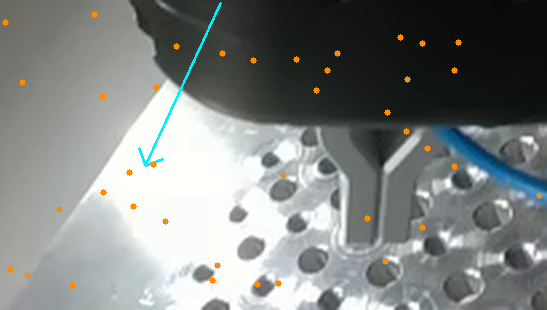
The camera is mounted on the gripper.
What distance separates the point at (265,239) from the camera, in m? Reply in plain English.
Depth: 0.212 meters.
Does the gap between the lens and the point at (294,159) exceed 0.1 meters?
Yep
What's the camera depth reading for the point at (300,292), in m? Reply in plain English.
Its depth is about 0.195 meters.
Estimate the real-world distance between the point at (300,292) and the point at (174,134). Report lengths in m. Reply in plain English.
About 0.085 meters.
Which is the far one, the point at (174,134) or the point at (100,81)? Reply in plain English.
I'd go with the point at (100,81).
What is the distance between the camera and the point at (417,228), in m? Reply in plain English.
0.192 meters.
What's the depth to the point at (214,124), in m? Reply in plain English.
Depth: 0.255 meters.
